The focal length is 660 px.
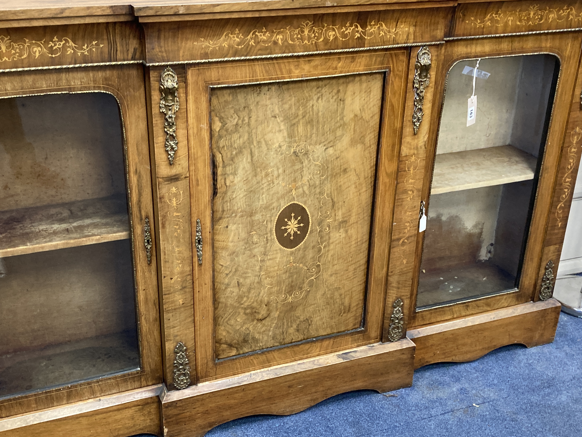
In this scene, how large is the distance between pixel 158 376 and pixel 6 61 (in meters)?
1.01

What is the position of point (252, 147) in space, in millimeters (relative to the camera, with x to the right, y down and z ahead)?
(-107, -196, 1822)

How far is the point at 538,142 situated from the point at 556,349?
0.83 meters

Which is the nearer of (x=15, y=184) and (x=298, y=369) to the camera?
(x=15, y=184)

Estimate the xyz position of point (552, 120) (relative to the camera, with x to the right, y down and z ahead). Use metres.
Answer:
(0.86, -0.32, 2.26)

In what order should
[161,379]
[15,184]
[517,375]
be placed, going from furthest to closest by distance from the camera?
1. [517,375]
2. [161,379]
3. [15,184]

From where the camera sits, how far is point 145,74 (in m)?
1.64

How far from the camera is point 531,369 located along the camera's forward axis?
2.47m

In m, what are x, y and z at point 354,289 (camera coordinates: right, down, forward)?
(0.20, 0.23, 2.15)

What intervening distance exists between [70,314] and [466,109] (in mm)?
1395

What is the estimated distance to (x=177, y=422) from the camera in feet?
6.56

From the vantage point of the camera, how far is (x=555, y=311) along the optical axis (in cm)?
257

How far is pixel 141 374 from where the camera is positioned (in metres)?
1.97

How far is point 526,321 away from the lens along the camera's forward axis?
2525 millimetres

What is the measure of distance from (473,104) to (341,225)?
601 mm

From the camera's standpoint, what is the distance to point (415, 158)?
2.05 m

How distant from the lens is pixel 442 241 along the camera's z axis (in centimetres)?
238

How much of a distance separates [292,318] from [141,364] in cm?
49

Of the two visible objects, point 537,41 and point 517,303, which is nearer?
point 537,41

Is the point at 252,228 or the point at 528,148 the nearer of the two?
the point at 252,228

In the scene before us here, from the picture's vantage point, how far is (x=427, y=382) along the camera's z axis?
2.37 meters

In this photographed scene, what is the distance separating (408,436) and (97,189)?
1.23 meters

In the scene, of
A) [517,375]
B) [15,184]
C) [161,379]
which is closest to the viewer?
[15,184]
